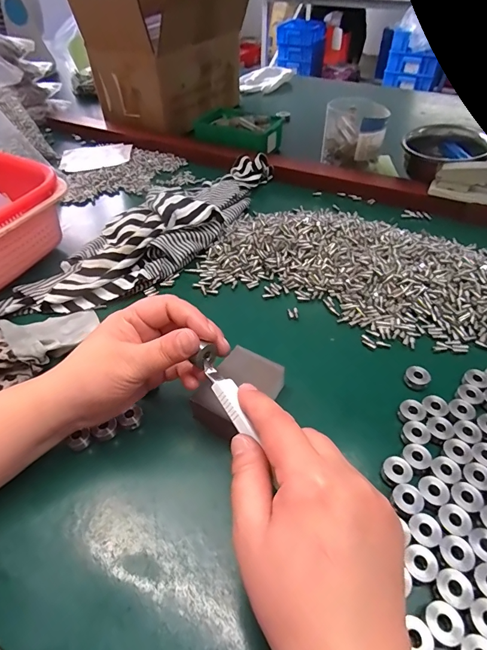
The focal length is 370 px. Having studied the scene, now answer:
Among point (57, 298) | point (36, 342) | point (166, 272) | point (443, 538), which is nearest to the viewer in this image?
point (443, 538)

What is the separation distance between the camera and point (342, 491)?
166 millimetres

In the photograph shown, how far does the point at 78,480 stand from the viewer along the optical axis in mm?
273

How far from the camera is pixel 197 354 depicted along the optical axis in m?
0.254

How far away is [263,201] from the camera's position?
630 mm

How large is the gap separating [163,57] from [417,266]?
22.58 inches

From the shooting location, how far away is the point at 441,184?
1.700 ft

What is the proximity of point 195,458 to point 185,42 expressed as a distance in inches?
28.91

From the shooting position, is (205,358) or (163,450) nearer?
(205,358)

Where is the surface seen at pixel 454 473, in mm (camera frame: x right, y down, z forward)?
(149, 105, 266)

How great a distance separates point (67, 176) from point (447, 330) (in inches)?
24.15

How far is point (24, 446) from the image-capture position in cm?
24.2

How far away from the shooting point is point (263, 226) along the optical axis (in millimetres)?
476

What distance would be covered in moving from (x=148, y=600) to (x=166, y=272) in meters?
0.308

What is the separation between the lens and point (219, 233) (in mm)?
474

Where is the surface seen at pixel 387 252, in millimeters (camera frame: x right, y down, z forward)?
(171, -85, 444)

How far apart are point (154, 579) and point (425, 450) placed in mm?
204

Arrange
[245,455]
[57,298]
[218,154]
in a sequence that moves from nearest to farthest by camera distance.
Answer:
[245,455]
[57,298]
[218,154]

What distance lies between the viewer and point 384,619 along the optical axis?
0.155 m

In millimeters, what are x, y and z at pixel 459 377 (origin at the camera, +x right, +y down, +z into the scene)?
(192, 47, 333)

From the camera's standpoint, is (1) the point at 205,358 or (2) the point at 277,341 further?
(2) the point at 277,341

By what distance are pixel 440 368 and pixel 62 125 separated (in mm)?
853

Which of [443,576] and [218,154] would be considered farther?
[218,154]
